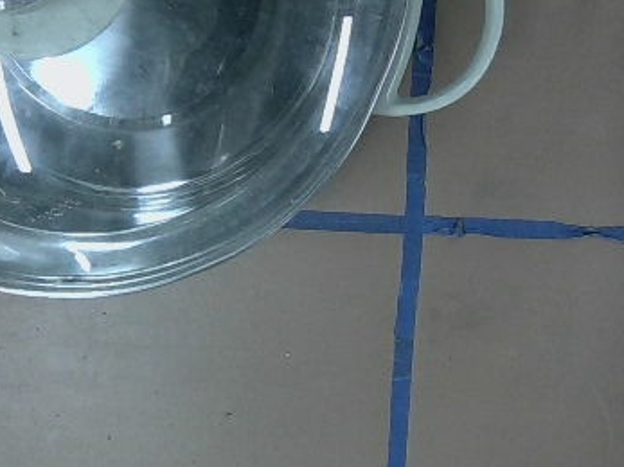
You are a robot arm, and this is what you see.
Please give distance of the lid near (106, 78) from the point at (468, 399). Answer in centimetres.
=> 24.9
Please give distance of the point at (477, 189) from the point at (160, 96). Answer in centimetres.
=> 16.5
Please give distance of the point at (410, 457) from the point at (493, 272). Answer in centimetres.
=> 11.2
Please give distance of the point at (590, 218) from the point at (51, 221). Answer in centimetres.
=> 26.4
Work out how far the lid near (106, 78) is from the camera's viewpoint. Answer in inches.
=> 14.9
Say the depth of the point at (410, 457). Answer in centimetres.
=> 45.4
